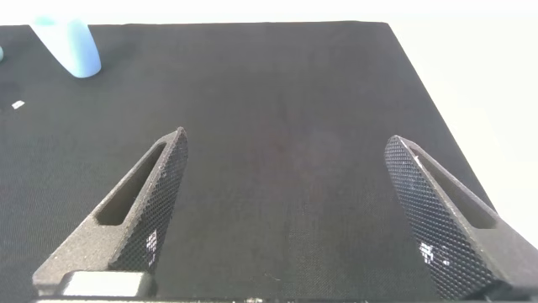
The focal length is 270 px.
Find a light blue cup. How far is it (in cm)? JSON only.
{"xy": [71, 46], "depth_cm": 44.5}
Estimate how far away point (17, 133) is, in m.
0.406
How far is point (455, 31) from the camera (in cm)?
59.5
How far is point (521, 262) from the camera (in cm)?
7.0
